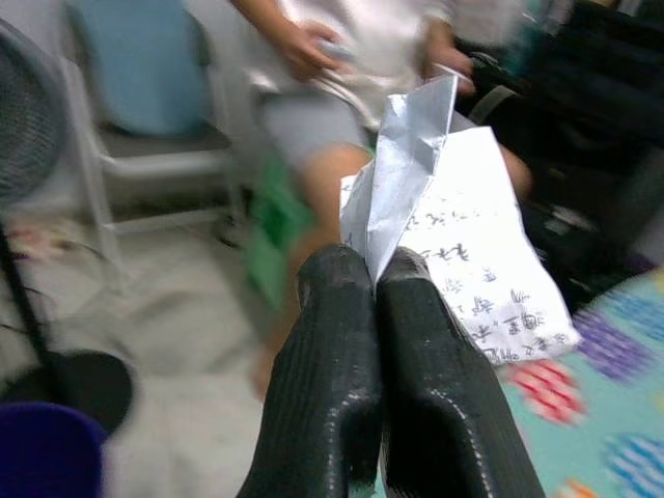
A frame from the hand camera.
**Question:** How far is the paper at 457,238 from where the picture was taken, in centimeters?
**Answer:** 12.0 centimeters

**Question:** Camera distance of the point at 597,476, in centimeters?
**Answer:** 46.6 centimeters

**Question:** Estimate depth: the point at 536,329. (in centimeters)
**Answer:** 11.4 centimeters

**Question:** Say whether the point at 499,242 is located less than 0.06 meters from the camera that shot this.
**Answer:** no

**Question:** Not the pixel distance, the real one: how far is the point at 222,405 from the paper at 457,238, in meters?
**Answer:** 0.960 meters

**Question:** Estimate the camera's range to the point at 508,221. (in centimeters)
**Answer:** 12.1 centimeters

